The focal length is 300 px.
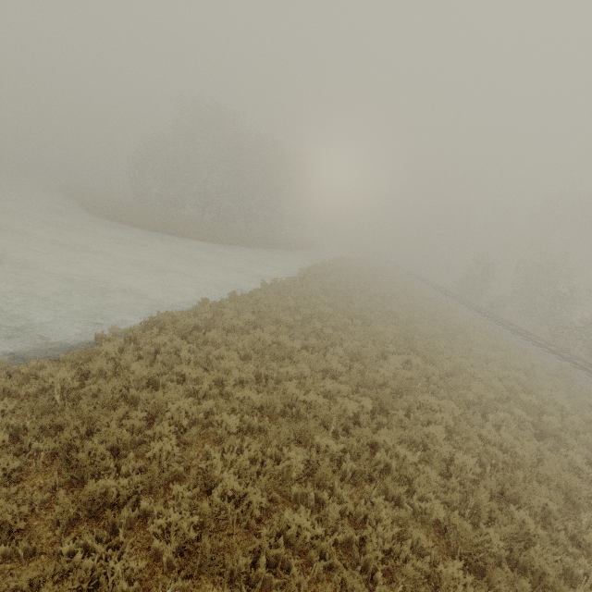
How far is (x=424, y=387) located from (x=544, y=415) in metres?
4.06

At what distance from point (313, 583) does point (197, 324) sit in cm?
850

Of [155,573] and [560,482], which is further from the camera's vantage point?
[560,482]

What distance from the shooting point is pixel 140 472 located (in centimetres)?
529

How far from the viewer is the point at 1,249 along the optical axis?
15.4 m

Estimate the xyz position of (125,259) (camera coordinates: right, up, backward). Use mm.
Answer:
(-11099, 2376, -19250)

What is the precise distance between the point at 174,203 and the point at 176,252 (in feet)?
68.4

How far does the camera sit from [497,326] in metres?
22.9

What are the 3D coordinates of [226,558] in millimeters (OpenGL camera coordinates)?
(-945, -3547, -4004)

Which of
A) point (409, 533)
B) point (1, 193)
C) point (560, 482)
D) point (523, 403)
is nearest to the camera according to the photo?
point (409, 533)

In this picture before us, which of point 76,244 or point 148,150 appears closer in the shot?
point 76,244

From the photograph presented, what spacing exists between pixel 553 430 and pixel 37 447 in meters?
13.7

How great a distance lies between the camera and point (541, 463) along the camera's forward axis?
784 cm

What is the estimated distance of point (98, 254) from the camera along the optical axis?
61.5 ft

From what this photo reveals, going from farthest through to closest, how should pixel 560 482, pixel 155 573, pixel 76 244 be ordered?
pixel 76 244 → pixel 560 482 → pixel 155 573

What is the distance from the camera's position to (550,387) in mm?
13258

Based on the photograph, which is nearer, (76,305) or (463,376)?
(76,305)

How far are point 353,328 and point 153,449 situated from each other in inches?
432

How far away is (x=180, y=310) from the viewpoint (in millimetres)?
11906

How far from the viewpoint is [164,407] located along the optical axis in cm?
652
